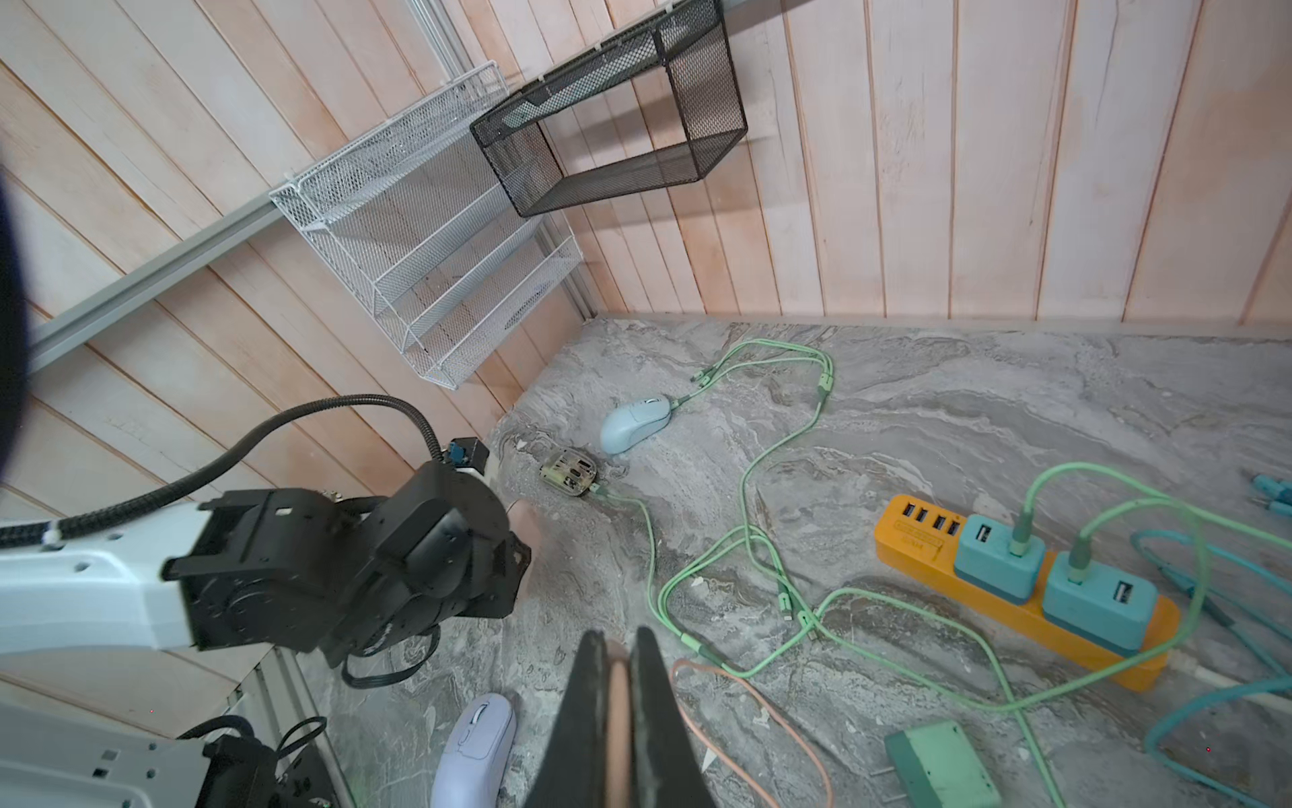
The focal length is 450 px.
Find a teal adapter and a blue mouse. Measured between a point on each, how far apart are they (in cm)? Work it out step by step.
Teal adapter: at (1105, 607), depth ≈ 25.2 cm
Blue mouse: at (639, 419), depth ≈ 60.6 cm
Offset in the image plane ≈ 25.9 cm
Depth offset = 60.6 − 25.2 = 35.4 cm
Total distance = √(offset in the image plane² + depth offset²) = √(25.9² + 35.4²) = 43.9 cm
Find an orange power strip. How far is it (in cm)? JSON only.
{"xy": [917, 548], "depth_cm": 35.4}
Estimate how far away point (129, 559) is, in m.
0.228
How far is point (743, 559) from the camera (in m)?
0.444
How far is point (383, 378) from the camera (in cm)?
70.2
